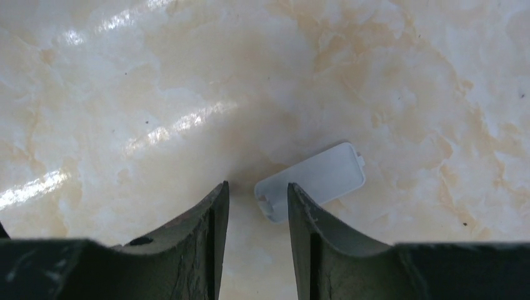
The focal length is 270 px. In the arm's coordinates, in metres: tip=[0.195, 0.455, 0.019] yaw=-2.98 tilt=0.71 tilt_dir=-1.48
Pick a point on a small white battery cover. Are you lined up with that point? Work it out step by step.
Small white battery cover: pixel (315, 177)
Going straight down, the gripper lands at: (257, 187)
Offset right in the picture ~ 0.033 m
Offset up in the picture ~ 0.005 m
Picture right, in the arm's axes = (cos(yaw), sin(yaw)) = (cos(-2.98), sin(-2.98)) = (-0.987, -0.161)
Picture up, in the arm's axes = (-sin(yaw), cos(yaw)) = (0.161, -0.987)
Move = offset right * picture right + offset up * picture up = 0.033 * (-0.987, -0.161) + 0.005 * (0.161, -0.987) = (-0.032, -0.010) m
Target = tip + move = (0.195, 0.455) + (-0.032, -0.010) = (0.163, 0.445) m
Length of the move = sqrt((-0.032)**2 + (-0.010)**2) = 0.034 m
Lined up (within 0.02 m)? 0.034 >= 0.02, so no
